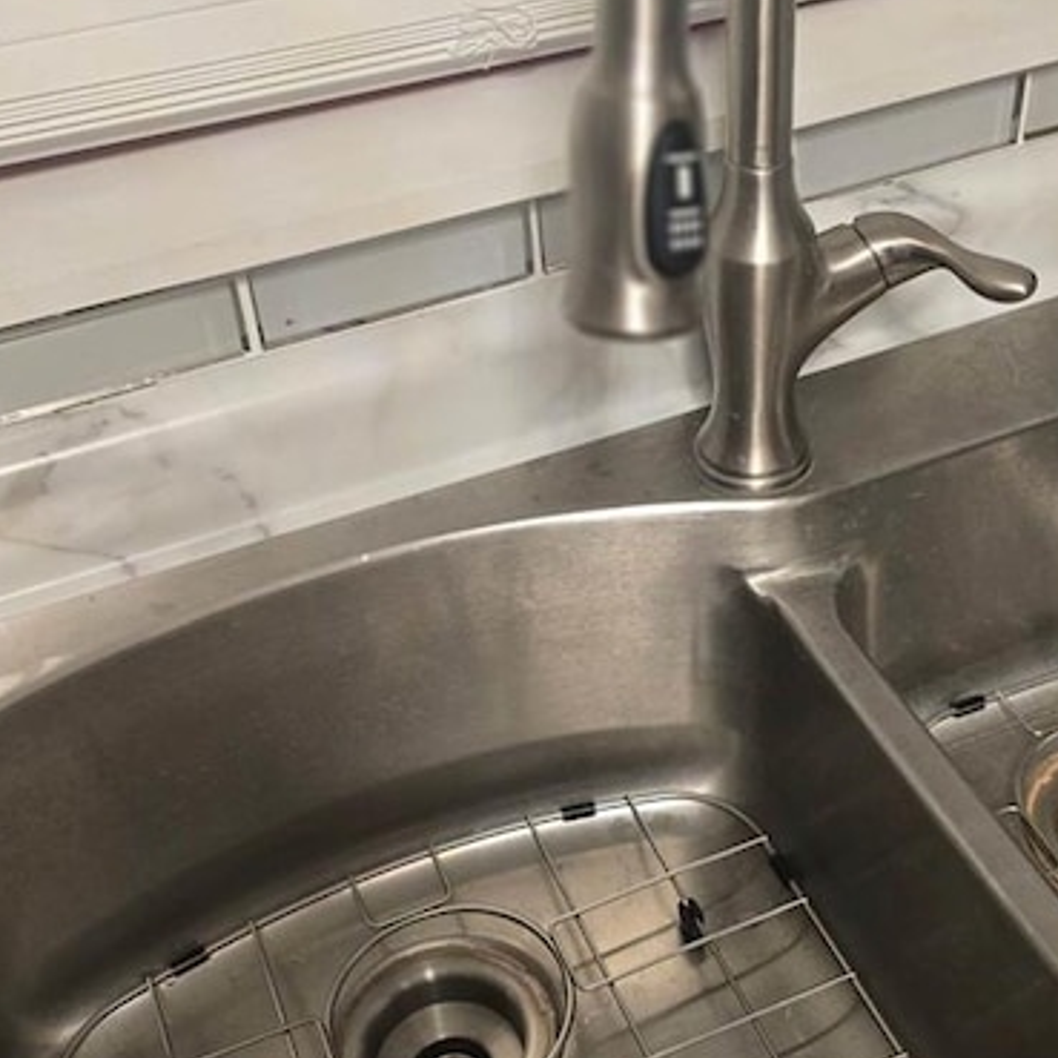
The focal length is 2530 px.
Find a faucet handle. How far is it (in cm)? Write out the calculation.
Location: (939, 250)
Edge pixels: (852, 227), (1036, 288)
Size in the image = sqrt((1036 - 852)^2 + (288 - 227)^2) = 194 px
Actual size ≈ 8.6 cm
Distance = focal length * actual size / size in the image = 2530 * 8.6 / 194 = 112.2 cm
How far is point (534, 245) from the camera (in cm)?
119.8
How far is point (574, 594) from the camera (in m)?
1.18
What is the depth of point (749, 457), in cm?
116.9
